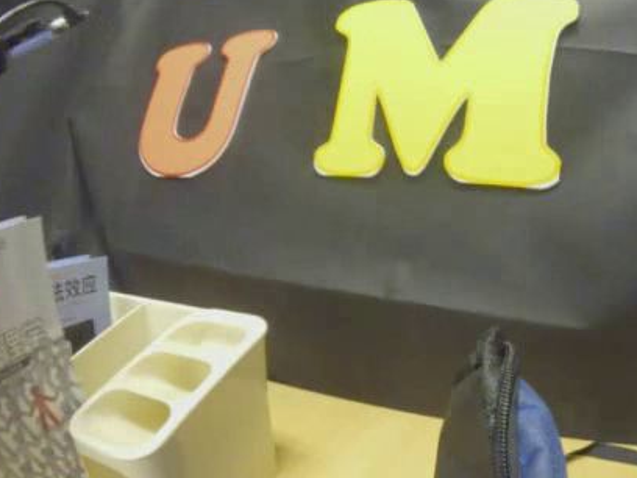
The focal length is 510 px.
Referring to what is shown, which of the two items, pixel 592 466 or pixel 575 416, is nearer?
pixel 592 466

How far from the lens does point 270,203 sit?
2.739 ft

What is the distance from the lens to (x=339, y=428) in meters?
0.679

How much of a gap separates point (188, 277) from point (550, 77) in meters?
0.699

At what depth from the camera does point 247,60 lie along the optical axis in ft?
2.923

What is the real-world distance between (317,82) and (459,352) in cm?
52.3

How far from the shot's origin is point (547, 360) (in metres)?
0.578

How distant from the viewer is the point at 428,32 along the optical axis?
0.693m

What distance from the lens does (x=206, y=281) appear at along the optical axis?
90.9cm

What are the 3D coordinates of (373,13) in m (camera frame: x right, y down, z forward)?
(0.047, -0.406, 0.752)

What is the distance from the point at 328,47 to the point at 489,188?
0.395 meters

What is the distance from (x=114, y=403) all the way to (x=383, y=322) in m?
0.403

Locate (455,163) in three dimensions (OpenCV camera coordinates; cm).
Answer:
(17.4, -11.6, 66.0)

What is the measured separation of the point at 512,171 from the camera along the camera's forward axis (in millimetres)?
610

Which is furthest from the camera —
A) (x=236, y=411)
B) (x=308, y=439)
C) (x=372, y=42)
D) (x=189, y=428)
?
(x=372, y=42)

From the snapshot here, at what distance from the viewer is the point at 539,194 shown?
58.6 cm

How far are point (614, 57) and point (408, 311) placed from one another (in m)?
0.466

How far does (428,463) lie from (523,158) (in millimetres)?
448

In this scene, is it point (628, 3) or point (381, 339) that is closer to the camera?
point (628, 3)

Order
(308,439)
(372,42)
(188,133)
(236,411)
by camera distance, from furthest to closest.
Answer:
(188,133) > (372,42) > (308,439) > (236,411)

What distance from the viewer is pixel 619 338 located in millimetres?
524

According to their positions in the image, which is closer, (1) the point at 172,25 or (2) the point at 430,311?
(2) the point at 430,311

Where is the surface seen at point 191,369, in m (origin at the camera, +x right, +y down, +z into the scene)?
(-0.141, 0.140, 0.513)
